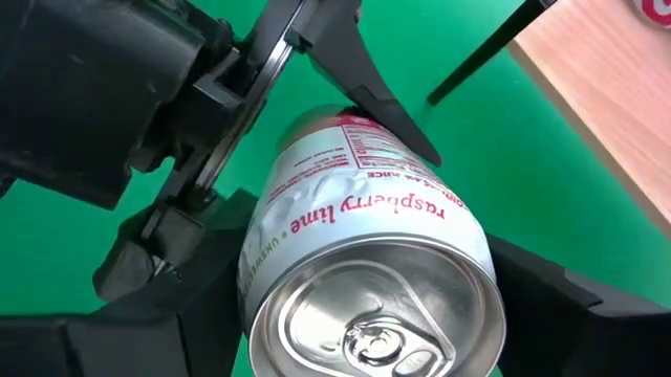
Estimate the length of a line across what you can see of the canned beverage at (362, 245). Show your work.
True span ~ 5.4 cm
Edges: (243, 245), (486, 245)
Span in the image = 486 - 243 = 243 px
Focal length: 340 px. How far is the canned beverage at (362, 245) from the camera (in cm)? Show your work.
Depth = focal length * true span / span in the image = 340 * 5.4 / 243 = 7.6 cm
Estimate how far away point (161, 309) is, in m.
0.059
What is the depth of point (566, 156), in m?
0.362
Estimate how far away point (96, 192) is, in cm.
7.9
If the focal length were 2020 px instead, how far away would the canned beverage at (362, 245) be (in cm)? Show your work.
Depth = focal length * true span / span in the image = 2020 * 5.4 / 243 = 44.9 cm
